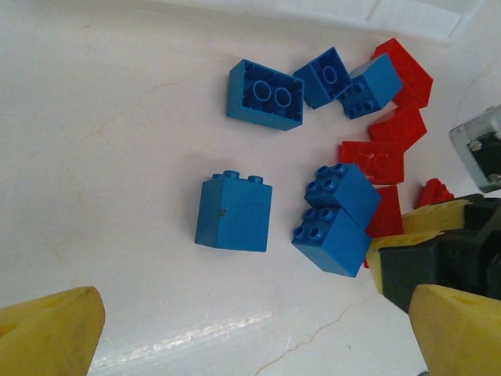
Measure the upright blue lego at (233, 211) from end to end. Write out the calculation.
Actual size ≈ 4.3 cm
Edges: (230, 249), (238, 172)
Size in pixels = √((238 − 230)² + (249 − 172)²) = 77 px
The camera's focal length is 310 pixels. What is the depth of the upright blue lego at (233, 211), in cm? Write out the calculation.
Depth = focal length × actual size / size in pixels = 310 × 4.3 / 77 = 17.3 cm
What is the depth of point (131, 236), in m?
0.168
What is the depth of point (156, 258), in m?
0.174
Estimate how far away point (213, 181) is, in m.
0.177
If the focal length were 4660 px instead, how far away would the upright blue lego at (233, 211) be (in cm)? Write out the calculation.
Depth = focal length × actual size / size in pixels = 4660 × 4.3 / 77 = 260.2 cm
